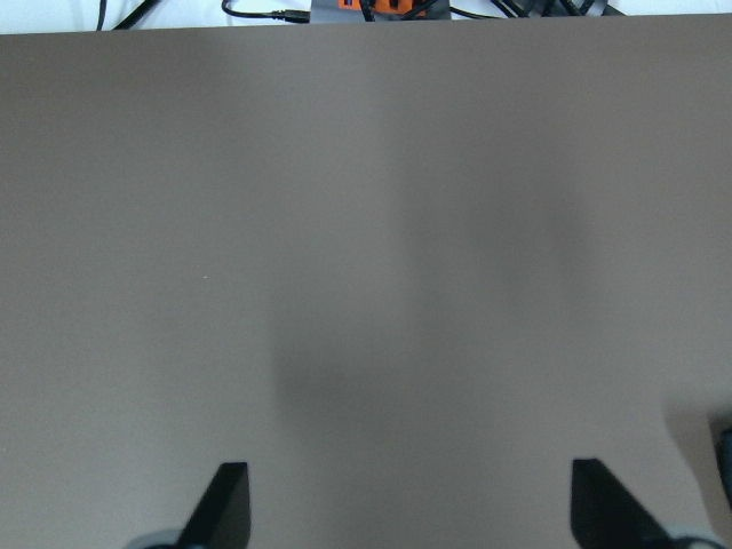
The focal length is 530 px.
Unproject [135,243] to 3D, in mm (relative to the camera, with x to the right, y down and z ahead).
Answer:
(-120, -18, 276)

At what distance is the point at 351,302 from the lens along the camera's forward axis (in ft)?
0.91

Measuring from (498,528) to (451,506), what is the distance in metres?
0.02

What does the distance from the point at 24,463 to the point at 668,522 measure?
29.8 centimetres

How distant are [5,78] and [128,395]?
0.643 feet

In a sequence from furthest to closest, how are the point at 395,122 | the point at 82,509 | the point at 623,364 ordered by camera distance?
the point at 395,122 > the point at 623,364 > the point at 82,509

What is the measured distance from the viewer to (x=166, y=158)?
0.29 meters

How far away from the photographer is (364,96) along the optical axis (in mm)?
317

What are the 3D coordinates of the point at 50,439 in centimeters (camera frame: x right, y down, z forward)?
(-14.4, 7.4, 24.2)

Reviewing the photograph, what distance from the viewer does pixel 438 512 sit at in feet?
0.80

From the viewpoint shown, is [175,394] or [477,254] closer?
[175,394]

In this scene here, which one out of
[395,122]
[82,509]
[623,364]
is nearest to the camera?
[82,509]

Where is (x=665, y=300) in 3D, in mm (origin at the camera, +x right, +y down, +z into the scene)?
(164, 12, 291)

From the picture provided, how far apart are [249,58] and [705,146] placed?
0.28 m

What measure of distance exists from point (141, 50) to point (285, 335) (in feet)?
0.62

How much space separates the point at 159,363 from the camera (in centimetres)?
25.7

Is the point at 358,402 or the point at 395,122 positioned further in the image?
the point at 395,122

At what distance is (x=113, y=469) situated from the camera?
0.24 metres

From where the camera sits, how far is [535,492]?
25.0 cm

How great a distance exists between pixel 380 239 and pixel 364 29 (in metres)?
0.14

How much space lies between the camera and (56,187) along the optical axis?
0.923ft

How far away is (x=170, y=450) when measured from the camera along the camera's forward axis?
0.24 metres
